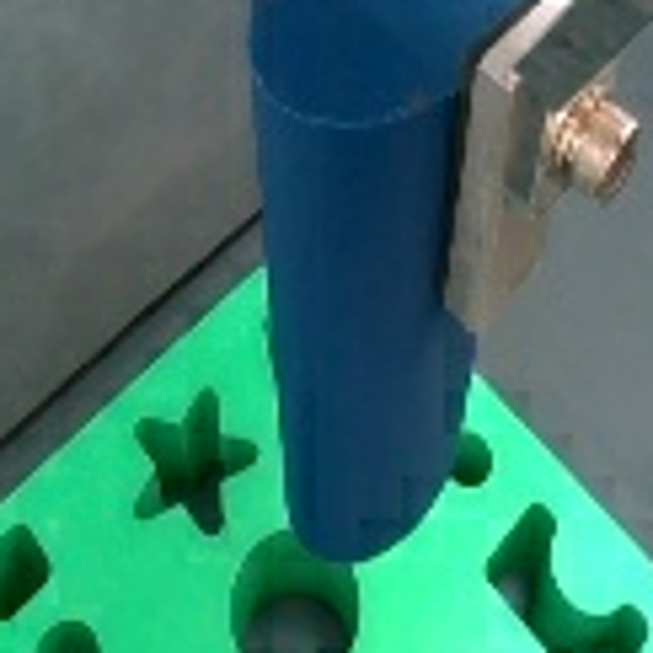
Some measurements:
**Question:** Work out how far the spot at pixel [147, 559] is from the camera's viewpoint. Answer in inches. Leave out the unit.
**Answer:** 13.6

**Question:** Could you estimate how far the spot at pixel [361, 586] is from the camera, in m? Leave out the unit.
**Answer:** 0.341

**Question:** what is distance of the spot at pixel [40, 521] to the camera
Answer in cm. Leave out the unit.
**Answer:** 35.3

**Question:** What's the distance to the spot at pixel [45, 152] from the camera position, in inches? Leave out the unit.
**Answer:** 16.7

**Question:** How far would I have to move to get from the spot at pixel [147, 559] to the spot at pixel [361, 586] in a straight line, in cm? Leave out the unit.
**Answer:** 8.9

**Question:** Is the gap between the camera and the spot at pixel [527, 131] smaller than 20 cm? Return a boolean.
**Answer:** true

